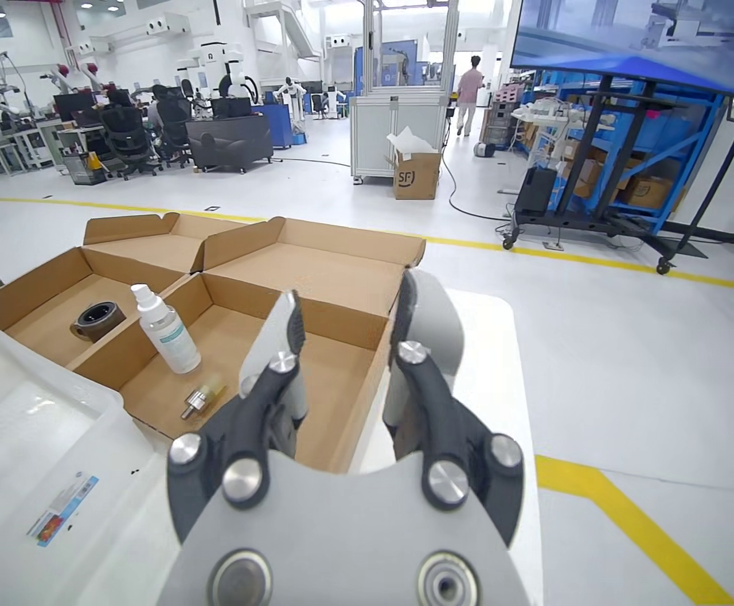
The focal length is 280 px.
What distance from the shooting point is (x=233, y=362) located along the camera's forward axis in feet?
1.248

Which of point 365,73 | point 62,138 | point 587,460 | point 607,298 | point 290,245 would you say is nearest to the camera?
point 290,245

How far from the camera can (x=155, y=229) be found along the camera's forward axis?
0.663 metres

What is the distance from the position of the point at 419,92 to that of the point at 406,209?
101.4 centimetres

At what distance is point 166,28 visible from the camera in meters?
4.464

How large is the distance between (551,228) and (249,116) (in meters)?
3.497

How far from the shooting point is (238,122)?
3171 mm

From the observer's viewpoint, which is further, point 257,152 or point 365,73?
point 257,152

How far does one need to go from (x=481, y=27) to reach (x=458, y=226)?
4.466 metres

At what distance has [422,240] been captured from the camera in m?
0.530

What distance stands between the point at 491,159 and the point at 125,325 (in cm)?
441.2

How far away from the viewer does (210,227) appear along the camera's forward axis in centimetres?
66.8

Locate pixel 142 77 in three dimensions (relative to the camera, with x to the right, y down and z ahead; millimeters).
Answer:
(-4027, -4051, 4838)

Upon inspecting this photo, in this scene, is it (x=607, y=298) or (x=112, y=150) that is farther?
(x=112, y=150)

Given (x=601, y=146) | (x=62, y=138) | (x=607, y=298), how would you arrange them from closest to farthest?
(x=607, y=298) < (x=601, y=146) < (x=62, y=138)

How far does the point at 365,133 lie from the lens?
2556 millimetres

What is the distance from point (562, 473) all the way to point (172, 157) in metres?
5.334

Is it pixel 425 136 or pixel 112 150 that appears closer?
pixel 425 136

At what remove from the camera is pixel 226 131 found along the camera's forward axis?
3208 millimetres

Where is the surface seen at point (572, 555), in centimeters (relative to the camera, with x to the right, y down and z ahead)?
(53.0, 64.5, 58.7)

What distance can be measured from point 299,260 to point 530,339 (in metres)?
1.105

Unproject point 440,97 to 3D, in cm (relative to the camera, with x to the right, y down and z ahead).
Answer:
(70.9, -161.8, 221.8)

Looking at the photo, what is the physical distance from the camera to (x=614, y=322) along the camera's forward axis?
1.206 m
